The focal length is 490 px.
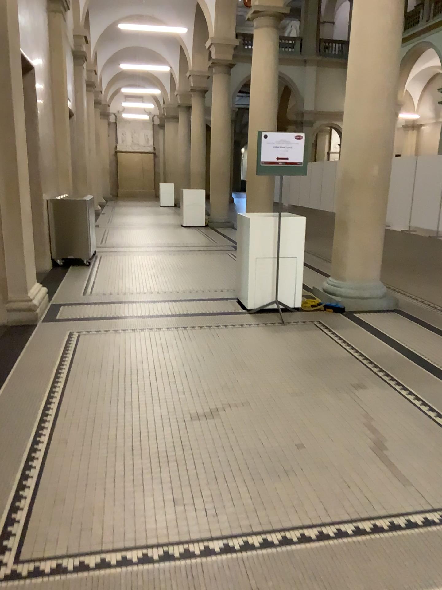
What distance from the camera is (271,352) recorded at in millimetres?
4055

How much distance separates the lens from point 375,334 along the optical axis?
4.55 m

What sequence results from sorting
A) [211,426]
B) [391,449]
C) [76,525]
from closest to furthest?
[76,525] < [391,449] < [211,426]

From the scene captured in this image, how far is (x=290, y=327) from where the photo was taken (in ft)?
15.6

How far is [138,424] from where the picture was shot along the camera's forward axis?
285 cm

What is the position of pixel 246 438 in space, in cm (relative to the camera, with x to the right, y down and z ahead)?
(14, 80, 274)

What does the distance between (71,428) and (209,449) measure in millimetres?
806

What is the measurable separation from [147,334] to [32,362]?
1.04 m

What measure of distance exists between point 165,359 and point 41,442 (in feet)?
4.44

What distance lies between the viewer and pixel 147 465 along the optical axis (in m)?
2.46

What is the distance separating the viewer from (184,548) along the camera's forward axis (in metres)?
1.92

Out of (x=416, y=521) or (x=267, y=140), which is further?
(x=267, y=140)

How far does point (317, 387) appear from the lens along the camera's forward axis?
3396mm

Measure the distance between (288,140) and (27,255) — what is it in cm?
273

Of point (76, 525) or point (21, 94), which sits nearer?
point (76, 525)

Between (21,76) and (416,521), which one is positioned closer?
(416,521)

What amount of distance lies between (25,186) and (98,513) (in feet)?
11.2

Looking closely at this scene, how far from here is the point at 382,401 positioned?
3195 mm

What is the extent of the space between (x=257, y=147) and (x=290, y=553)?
370 cm

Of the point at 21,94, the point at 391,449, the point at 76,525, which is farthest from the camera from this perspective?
the point at 21,94

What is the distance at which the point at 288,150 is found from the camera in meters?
4.69

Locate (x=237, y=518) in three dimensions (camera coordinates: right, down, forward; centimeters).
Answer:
(6, 96, 210)

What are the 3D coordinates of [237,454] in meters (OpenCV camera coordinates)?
(0.08, 0.84, 2.58)
